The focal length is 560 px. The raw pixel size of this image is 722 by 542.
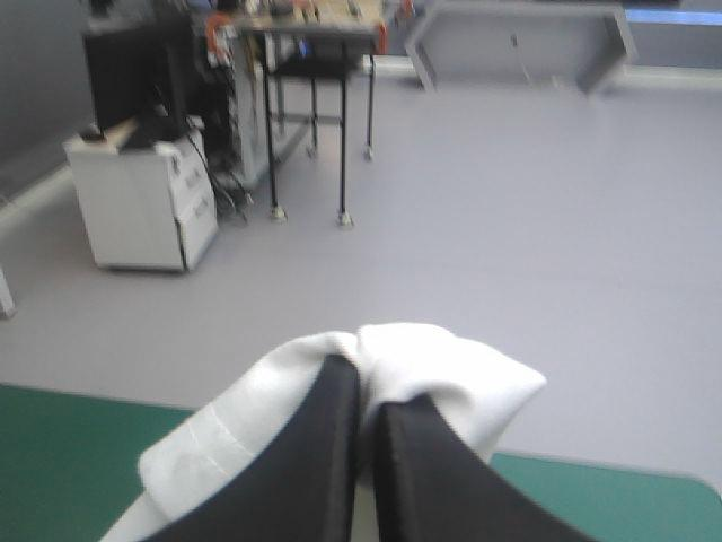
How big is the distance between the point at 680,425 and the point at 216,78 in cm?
221.1

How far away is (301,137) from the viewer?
344.9cm

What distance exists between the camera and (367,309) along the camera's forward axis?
203.7 cm

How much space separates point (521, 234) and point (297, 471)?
2.541m

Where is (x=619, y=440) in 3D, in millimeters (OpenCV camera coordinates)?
(704, 531, 1523)

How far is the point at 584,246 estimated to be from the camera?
2409mm

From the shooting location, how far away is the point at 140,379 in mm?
1780

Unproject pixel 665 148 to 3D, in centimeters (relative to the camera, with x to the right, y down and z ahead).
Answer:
(183.7, -58.0, 338.7)

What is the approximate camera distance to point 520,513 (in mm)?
66

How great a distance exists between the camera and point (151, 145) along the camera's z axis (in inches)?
81.37

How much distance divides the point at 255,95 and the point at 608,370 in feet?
6.301

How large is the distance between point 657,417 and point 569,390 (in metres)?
0.238

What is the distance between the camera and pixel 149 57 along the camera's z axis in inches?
76.53

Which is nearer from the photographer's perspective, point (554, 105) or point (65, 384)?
point (65, 384)

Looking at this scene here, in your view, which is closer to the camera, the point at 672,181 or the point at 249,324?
the point at 249,324

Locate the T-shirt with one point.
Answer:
(451, 366)

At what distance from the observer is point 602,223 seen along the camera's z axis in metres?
2.588

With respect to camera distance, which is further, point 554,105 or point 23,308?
point 554,105
